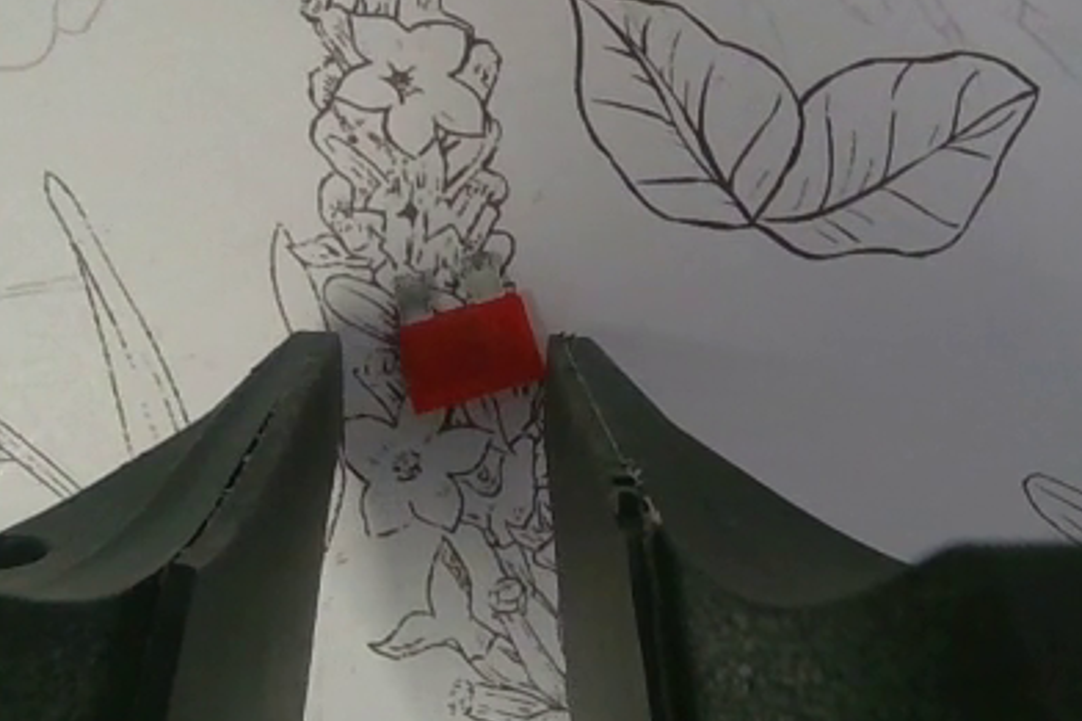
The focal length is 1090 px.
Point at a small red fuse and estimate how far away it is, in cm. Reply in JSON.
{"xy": [473, 352], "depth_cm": 15.1}
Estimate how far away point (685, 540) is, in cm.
7.8
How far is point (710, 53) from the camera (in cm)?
14.8
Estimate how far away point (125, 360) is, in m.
0.153
